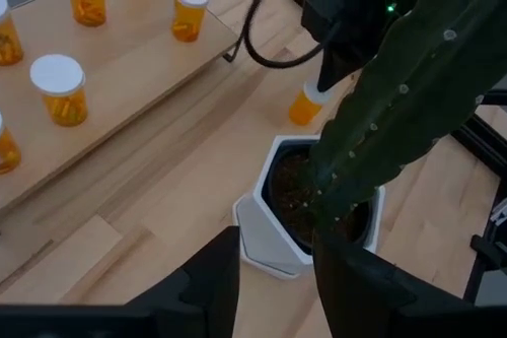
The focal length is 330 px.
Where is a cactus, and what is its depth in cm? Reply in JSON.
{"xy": [454, 44], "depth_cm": 15.4}
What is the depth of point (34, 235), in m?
0.350
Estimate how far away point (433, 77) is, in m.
0.167
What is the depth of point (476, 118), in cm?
65.6
